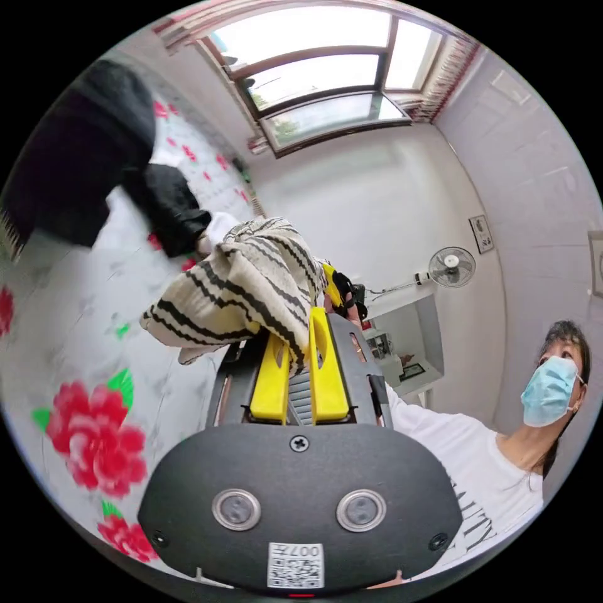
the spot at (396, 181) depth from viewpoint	120.0 centimeters.
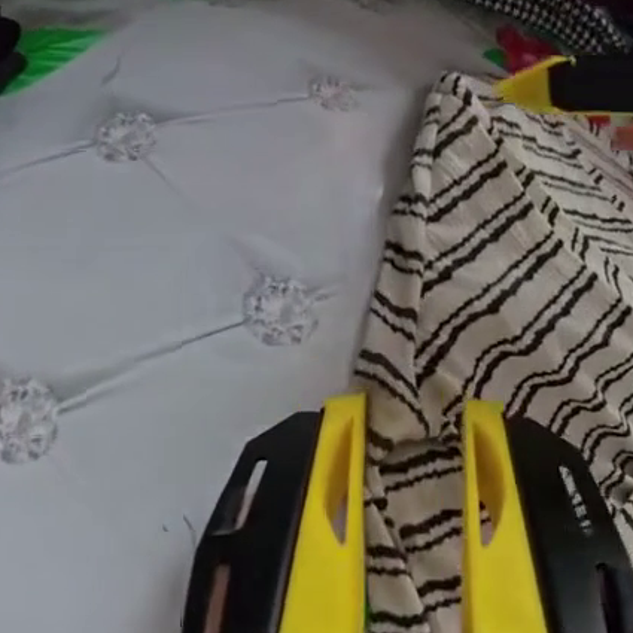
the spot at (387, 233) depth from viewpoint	20.3 centimeters.
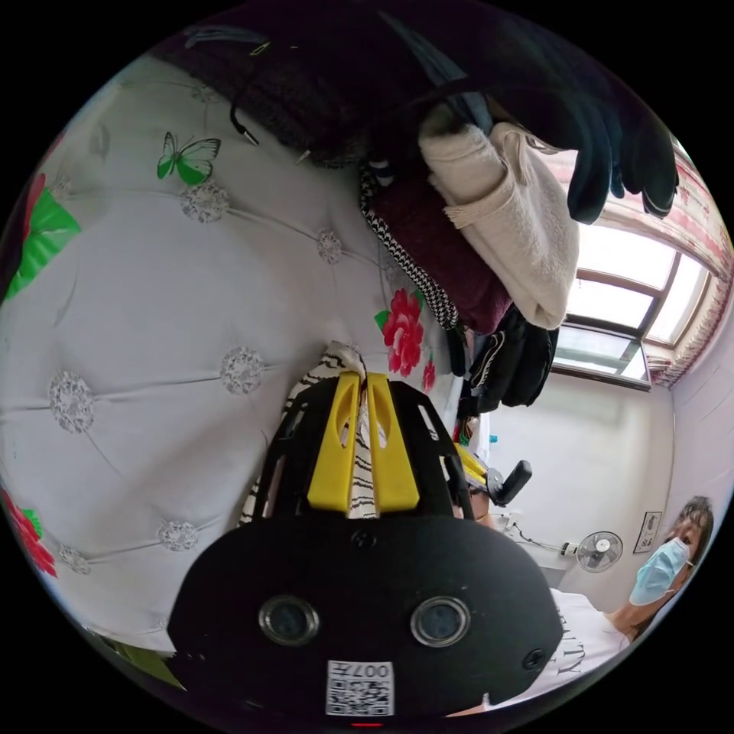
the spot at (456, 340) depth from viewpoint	50.6 centimeters.
